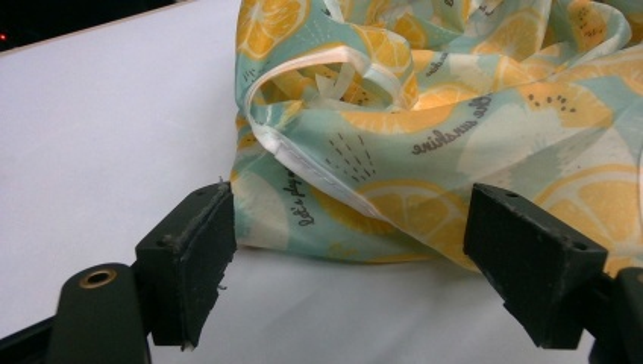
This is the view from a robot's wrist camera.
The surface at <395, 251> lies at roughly 131 mm from the camera.
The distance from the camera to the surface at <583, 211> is 91 mm.
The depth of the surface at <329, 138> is 103 mm.
